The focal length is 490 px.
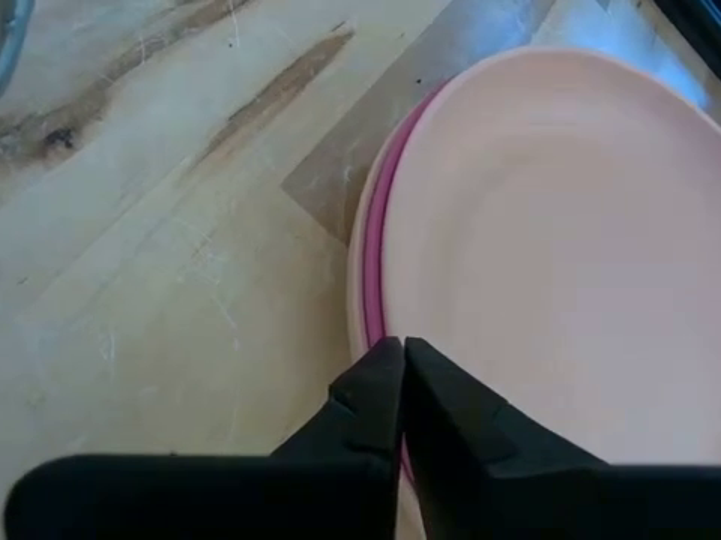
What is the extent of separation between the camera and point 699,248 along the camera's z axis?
20.8 centimetres

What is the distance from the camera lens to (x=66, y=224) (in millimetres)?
117

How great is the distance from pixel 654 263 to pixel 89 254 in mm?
207

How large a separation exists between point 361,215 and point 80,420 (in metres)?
0.086

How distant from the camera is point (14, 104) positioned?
119mm

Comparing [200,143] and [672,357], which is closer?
[200,143]

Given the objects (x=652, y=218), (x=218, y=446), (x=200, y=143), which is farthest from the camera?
(x=652, y=218)

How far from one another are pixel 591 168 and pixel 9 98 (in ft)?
0.650

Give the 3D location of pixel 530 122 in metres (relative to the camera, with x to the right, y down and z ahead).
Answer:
(0.064, -0.056, 0.186)

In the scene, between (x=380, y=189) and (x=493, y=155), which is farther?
(x=493, y=155)

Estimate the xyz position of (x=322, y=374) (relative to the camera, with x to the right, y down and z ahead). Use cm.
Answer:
(-1.1, 3.0, 14.1)

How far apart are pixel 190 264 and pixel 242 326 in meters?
0.022

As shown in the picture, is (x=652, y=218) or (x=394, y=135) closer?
(x=394, y=135)

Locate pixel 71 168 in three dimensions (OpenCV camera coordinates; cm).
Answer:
(-7.5, -2.6, 12.2)

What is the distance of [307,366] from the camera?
13.9 cm

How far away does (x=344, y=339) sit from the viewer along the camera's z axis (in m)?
0.149

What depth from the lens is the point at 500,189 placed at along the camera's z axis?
178 millimetres

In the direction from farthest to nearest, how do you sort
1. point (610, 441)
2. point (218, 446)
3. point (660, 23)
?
1. point (660, 23)
2. point (610, 441)
3. point (218, 446)

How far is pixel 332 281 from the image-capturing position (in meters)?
0.153

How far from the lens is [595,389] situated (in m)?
0.178

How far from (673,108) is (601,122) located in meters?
0.030

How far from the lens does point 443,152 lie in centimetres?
16.1
